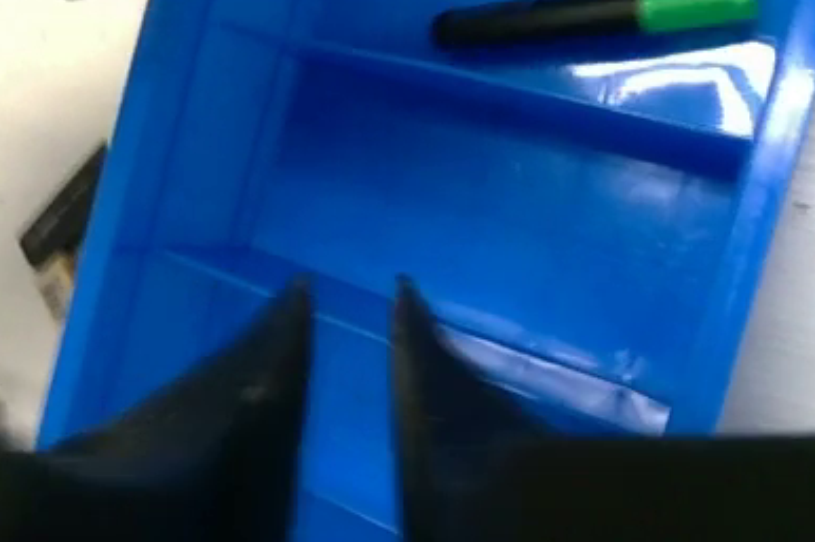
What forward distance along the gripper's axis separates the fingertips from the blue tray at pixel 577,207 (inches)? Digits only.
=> 3.8
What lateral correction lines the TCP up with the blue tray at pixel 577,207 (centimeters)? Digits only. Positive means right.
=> 7.1
